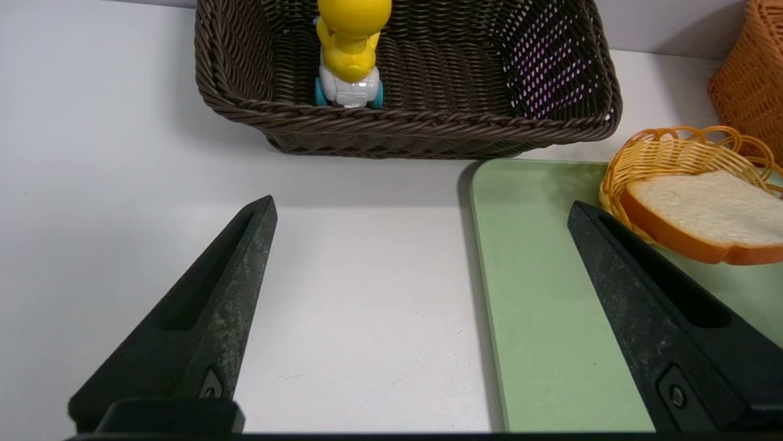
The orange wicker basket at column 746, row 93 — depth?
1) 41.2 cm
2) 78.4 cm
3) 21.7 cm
1
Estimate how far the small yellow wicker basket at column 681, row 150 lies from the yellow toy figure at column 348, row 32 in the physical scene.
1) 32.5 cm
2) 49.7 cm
1
